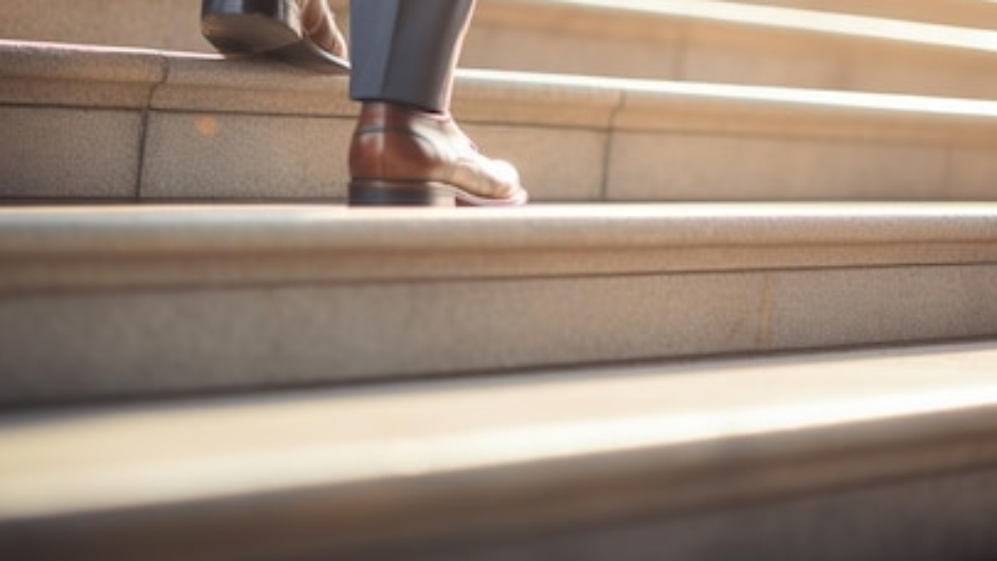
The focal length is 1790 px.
Estimate depth: the shoe sole located at (422, 195).
Around 2.11 metres.
Could you tell me the width of the brown leather shoe located at (424, 163)?
Around 0.11 metres.
